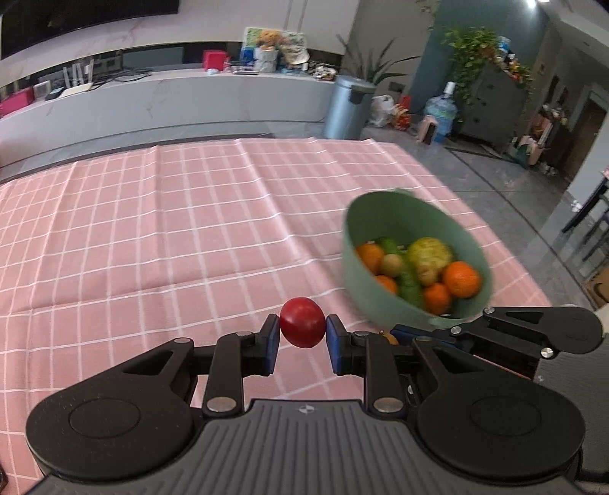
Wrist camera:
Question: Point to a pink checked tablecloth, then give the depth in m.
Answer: <152, 236>, 0.33 metres

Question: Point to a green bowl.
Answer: <385, 213>

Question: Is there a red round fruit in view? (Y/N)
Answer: Y

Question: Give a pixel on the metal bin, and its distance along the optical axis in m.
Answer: <350, 107>, 1.46 metres

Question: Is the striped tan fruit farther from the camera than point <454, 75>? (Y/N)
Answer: Not in the image

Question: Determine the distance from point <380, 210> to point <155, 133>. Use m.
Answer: 1.49 metres

